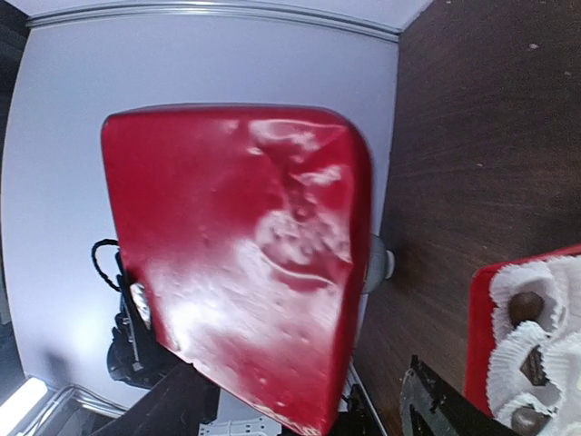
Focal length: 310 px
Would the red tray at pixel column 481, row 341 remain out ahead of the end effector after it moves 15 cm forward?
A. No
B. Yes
A
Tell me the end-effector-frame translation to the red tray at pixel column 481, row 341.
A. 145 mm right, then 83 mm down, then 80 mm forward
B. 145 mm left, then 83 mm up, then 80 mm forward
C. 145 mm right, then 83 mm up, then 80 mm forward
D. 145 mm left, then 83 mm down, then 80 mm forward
A
